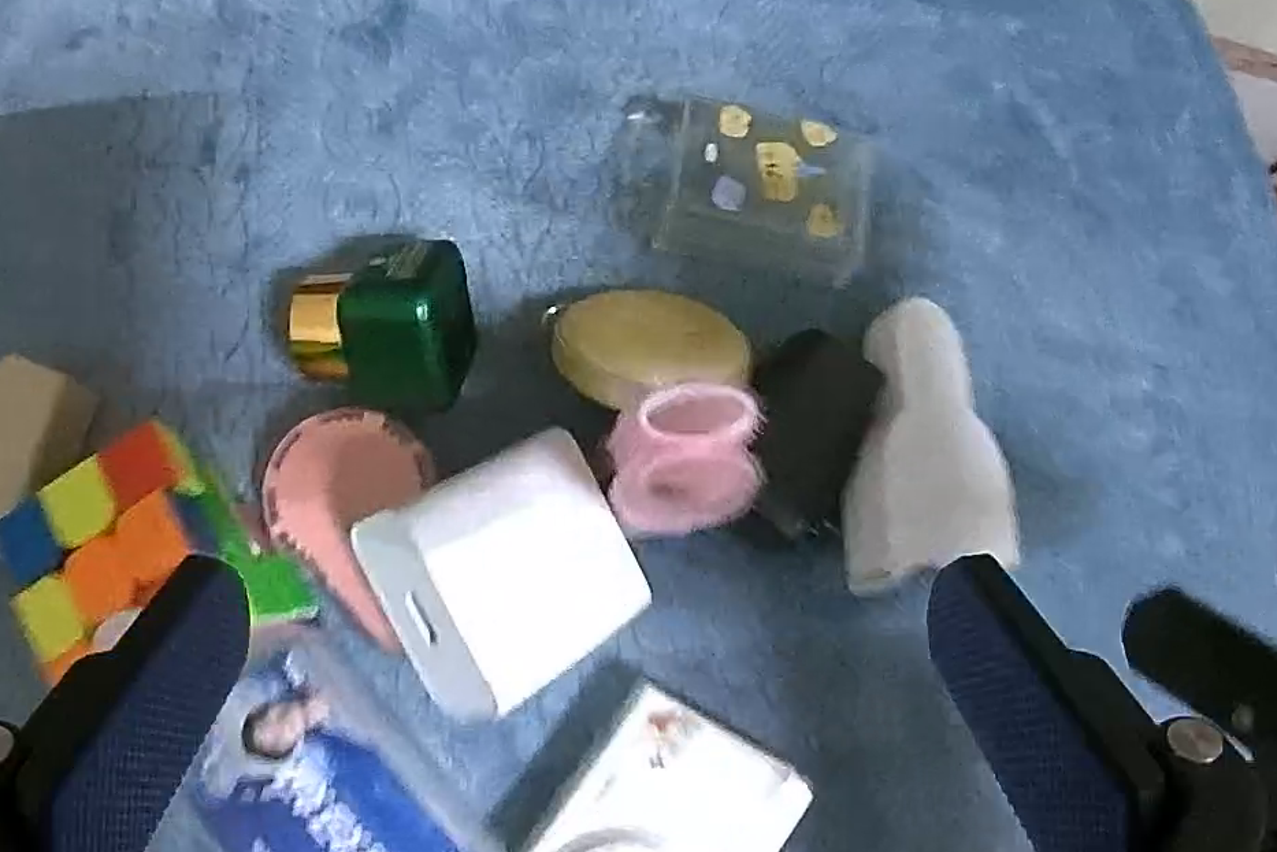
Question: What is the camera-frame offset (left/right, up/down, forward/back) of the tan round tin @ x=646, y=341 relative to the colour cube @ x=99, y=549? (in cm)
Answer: right: 12.9; up: 4.7; forward: 6.5

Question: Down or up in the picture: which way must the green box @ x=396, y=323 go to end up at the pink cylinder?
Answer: down

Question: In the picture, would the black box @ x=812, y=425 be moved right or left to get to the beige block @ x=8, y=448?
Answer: left

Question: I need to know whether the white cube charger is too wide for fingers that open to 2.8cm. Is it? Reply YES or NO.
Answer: YES

